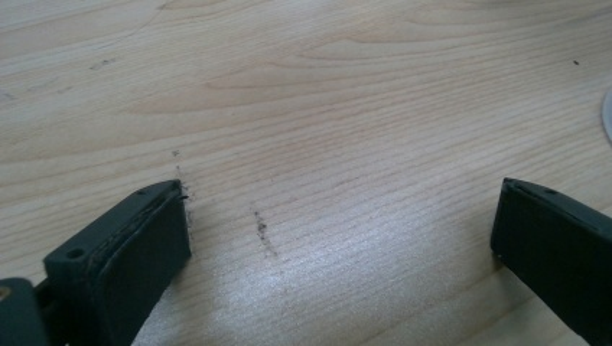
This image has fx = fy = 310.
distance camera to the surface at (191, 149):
0.11 m
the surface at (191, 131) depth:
0.11 m
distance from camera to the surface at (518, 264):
0.08 m
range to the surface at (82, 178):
0.11 m
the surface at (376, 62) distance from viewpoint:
0.13 m
